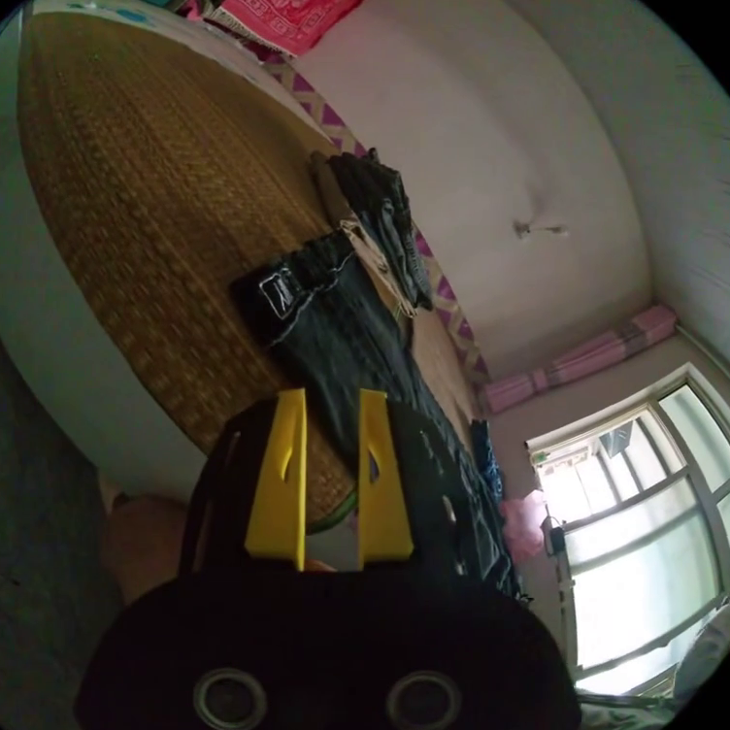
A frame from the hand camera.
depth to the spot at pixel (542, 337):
254.3 cm.
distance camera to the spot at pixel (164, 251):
16.4 cm.
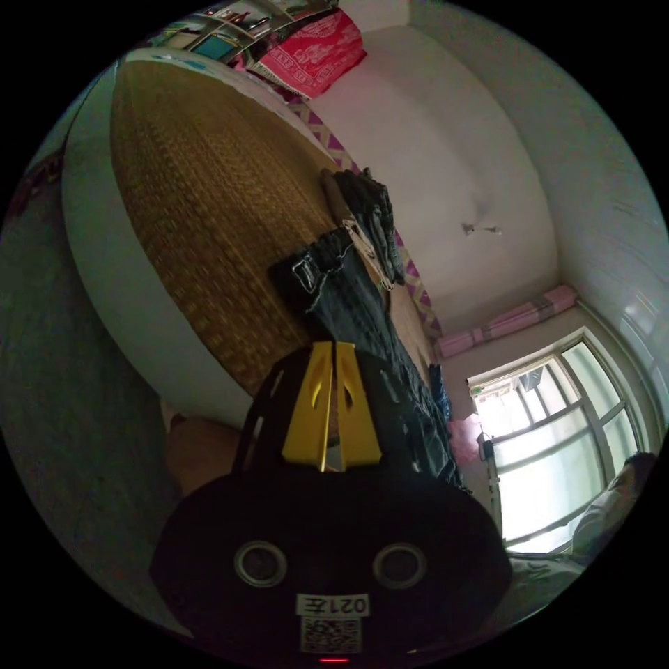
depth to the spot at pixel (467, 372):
222.5 cm.
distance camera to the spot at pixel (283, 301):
20.6 cm.
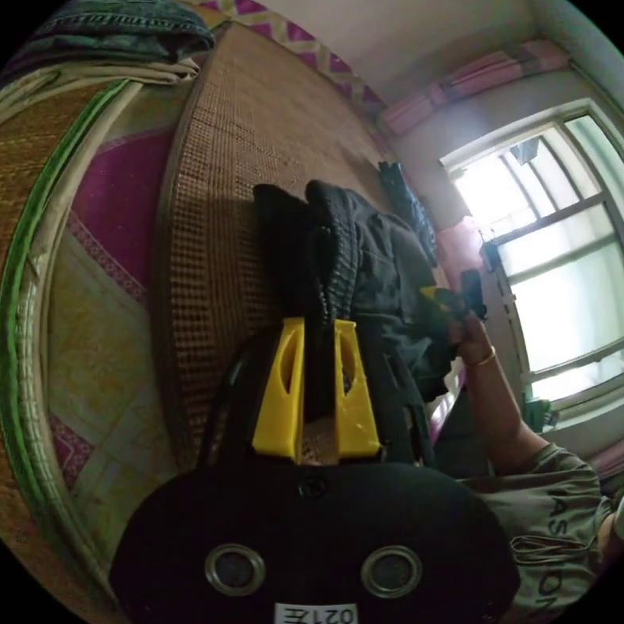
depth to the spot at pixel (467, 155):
134.5 cm.
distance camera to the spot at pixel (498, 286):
139.2 cm.
